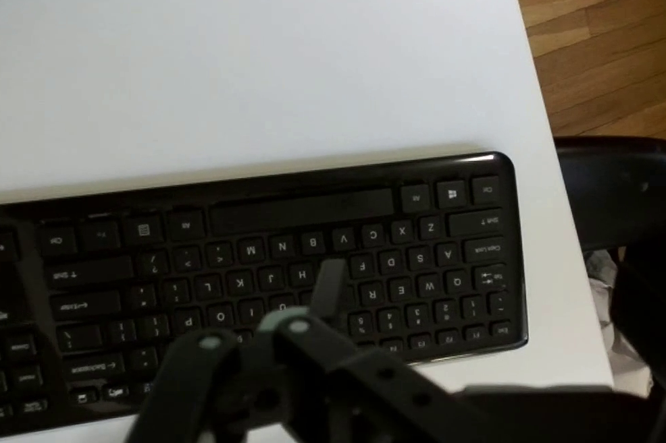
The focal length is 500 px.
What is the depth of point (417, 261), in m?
0.320
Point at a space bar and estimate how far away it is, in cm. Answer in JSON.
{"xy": [309, 211], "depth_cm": 30.6}
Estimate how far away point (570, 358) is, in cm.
37.6
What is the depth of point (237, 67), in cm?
30.1
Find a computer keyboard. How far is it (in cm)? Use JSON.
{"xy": [90, 275], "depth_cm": 29.0}
